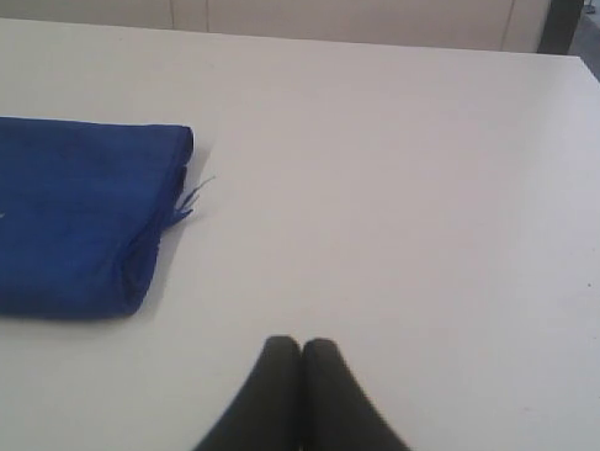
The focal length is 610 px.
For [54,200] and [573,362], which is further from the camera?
[54,200]

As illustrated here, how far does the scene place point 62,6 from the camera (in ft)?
2.945

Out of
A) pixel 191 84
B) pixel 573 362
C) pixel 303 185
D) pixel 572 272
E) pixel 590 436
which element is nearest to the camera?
pixel 590 436

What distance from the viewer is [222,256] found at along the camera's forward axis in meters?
0.385

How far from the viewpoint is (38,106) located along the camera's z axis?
54.1 cm

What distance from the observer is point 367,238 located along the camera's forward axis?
40.7 cm

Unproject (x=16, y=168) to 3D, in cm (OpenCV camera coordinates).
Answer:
(-20.0, -4.1, 43.2)

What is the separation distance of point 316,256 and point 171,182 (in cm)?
11.6

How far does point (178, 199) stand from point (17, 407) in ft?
0.599

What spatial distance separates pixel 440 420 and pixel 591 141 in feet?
1.125

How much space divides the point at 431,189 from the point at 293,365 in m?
0.373

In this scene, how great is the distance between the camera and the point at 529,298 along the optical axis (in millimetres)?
365

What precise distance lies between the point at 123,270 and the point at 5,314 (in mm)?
68

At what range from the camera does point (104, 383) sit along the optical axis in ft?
0.995

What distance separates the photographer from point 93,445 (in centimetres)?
27.6

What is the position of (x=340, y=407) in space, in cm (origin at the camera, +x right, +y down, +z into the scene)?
(0.6, 2.6, 8.9)

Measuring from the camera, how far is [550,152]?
1.674 feet

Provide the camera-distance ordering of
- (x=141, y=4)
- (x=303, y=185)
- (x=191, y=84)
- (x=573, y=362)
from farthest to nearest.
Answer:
1. (x=141, y=4)
2. (x=191, y=84)
3. (x=303, y=185)
4. (x=573, y=362)

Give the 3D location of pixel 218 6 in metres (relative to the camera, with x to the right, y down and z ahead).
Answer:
(-0.119, -0.320, 0.891)

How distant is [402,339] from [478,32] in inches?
28.19

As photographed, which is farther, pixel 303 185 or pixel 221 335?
pixel 303 185

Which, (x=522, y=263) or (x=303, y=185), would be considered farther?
(x=303, y=185)

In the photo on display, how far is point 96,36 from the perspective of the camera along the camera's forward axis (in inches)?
27.03
